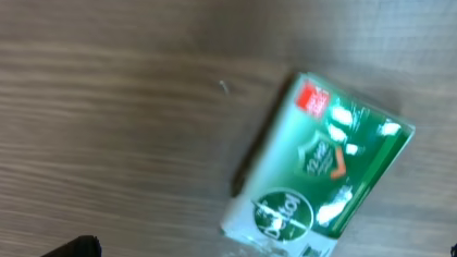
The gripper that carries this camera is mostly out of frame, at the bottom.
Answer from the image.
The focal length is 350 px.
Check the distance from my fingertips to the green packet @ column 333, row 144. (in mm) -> It's 67 mm.
